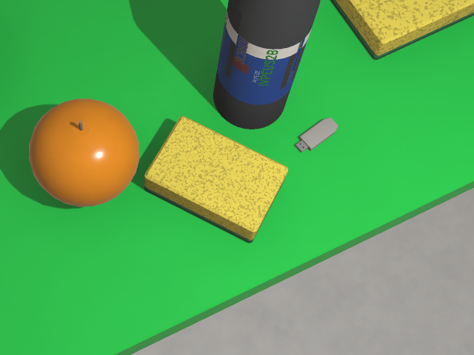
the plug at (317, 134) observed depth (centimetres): 62.0
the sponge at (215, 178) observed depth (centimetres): 57.0
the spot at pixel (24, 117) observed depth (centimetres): 60.3
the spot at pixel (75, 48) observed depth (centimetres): 63.4
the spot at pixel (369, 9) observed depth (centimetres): 65.0
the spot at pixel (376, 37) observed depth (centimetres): 64.3
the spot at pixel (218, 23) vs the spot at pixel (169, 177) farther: spot at pixel (218, 23)
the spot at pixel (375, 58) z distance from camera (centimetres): 66.1
